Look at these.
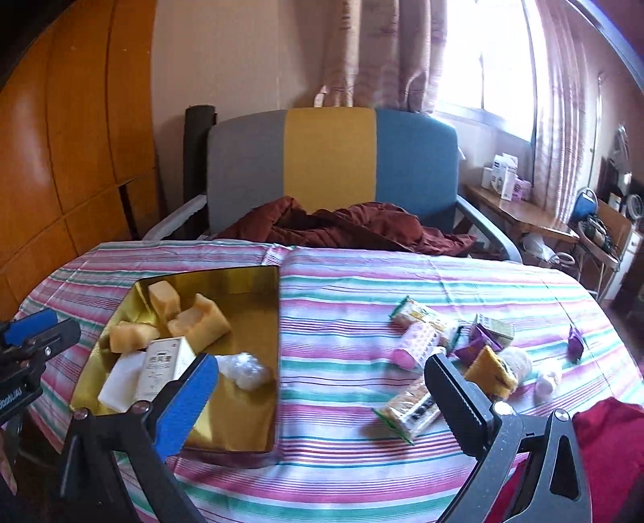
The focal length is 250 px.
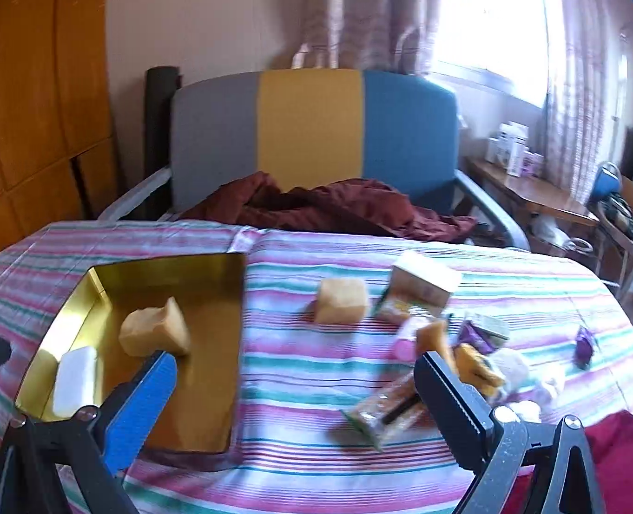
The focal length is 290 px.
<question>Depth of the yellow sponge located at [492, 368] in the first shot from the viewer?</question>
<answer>approx. 215 millimeters</answer>
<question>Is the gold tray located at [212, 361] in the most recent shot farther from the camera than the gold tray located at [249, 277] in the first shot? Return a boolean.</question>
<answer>false</answer>
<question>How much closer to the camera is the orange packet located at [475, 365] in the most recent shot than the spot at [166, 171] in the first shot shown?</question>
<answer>977 millimeters</answer>
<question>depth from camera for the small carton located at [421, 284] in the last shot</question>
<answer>approx. 380 millimeters</answer>
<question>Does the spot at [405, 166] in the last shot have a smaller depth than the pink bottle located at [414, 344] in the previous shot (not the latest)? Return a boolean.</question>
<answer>false</answer>
